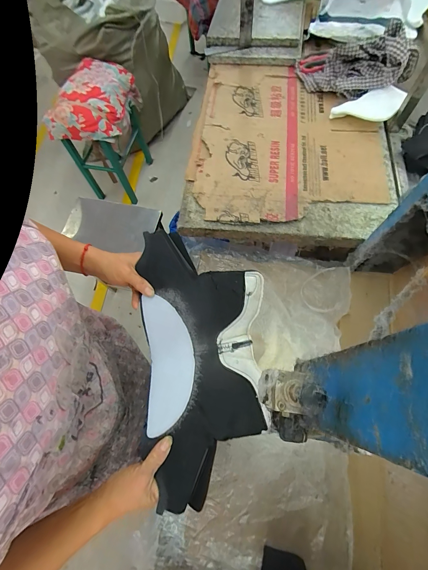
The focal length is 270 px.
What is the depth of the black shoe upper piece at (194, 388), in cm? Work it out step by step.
Edges: (174, 234), (181, 513)
Physical size: about 41.6 cm
Apparent size = sqrt((181 - 174)^2 + (513 - 234)^2) = 279 px
Distance = focal length * physical size / apparent size = 270 * 41.6 / 279 = 40.3 cm
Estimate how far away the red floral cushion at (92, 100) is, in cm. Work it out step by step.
Edges: (50, 108), (140, 108)
Physical size: about 40.3 cm
Apparent size = 140 - 50 = 90 px
Distance = focal length * physical size / apparent size = 270 * 40.3 / 90 = 120.9 cm
